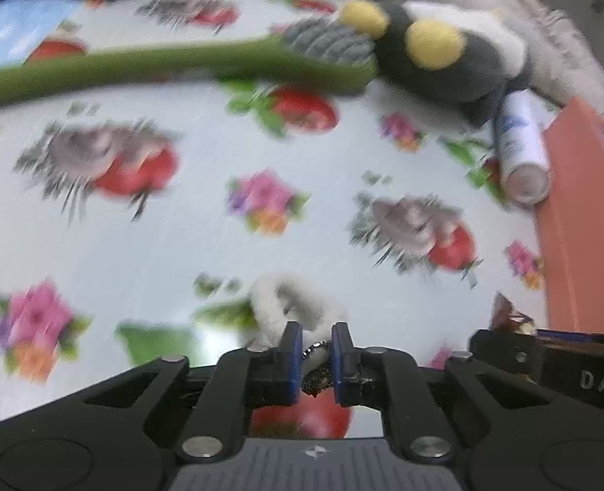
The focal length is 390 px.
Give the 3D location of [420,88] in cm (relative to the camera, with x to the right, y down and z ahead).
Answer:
(13.2, -17.8, 39.9)

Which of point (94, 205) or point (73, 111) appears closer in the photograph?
point (94, 205)

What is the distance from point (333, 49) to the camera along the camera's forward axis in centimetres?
34.1

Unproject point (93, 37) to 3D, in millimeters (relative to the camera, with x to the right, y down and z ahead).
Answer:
(-214, -210, 311)

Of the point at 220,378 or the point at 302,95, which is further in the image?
the point at 302,95

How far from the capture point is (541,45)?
0.586 m

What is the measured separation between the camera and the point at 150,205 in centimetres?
23.6

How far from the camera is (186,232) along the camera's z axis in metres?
0.233

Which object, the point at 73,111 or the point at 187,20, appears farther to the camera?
the point at 187,20

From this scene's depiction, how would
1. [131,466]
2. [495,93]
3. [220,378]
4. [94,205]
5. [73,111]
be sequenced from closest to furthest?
[131,466] → [220,378] → [94,205] → [73,111] → [495,93]

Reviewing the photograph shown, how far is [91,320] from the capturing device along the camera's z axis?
7.20 inches

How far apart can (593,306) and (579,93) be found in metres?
0.638

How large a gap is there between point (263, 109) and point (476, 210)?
0.722 ft

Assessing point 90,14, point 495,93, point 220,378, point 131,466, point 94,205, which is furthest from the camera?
point 495,93

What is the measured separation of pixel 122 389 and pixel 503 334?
0.162m

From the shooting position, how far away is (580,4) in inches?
55.11

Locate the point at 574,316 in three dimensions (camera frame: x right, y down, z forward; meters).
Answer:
(0.229, 0.061, 0.265)

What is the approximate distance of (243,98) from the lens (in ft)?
1.070

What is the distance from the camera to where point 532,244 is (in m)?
0.352

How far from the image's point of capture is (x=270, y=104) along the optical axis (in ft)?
1.087

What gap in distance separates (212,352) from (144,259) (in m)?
0.068

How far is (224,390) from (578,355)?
0.374ft

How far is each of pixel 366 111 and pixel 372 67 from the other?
5.0 centimetres
